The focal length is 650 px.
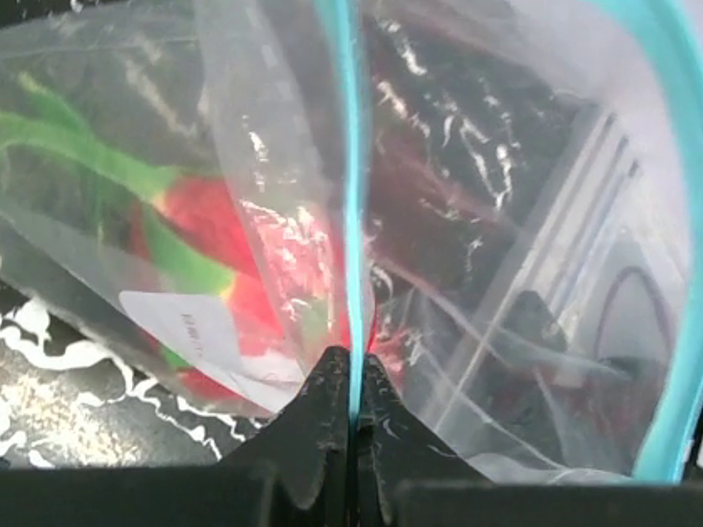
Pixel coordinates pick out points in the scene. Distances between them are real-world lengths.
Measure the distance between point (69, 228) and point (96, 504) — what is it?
0.182m

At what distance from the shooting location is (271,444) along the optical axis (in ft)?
0.288

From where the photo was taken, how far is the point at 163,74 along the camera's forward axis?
0.201m

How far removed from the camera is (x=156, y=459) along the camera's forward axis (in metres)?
0.311

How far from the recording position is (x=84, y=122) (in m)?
0.200

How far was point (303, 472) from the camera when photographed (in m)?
0.078

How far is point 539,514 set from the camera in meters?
0.033

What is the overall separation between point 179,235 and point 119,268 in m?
0.025

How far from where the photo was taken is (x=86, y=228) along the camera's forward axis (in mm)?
197

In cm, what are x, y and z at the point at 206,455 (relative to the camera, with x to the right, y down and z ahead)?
(-7.3, 9.7, 32.8)

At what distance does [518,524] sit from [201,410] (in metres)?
0.313

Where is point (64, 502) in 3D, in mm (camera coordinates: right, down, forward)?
(-15, 12, 33)

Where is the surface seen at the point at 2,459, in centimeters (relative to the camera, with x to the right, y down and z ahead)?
(-14.2, 8.0, 26.5)

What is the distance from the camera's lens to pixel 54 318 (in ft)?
0.930

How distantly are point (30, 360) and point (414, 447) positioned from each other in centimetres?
23.9

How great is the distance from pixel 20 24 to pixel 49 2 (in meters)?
0.017

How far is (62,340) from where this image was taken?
0.938 feet

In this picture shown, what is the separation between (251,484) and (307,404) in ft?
0.227
